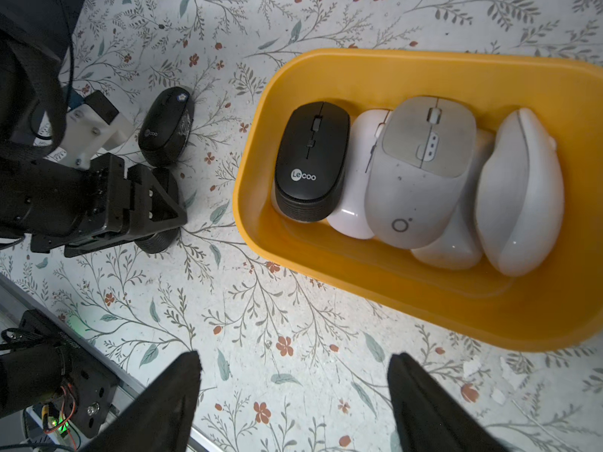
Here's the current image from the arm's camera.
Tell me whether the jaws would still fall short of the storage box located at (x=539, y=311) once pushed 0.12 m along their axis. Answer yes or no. no
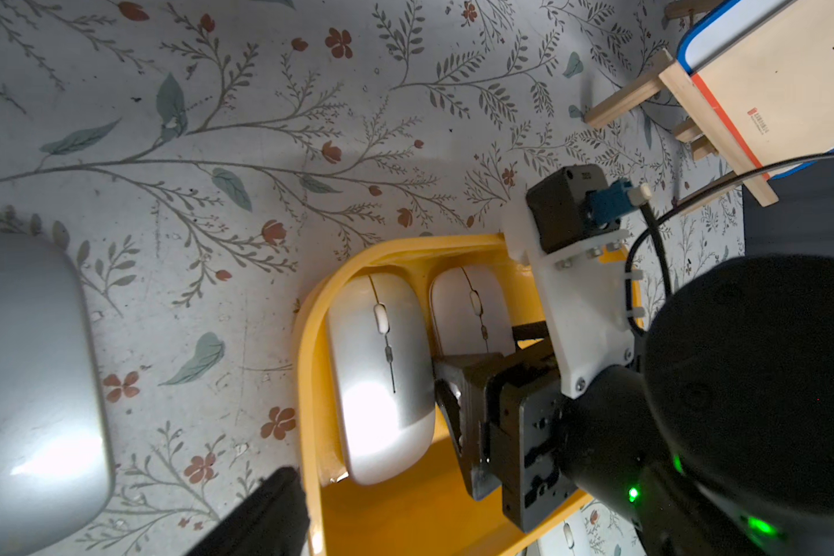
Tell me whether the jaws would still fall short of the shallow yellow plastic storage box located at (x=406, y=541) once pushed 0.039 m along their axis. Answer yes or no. yes
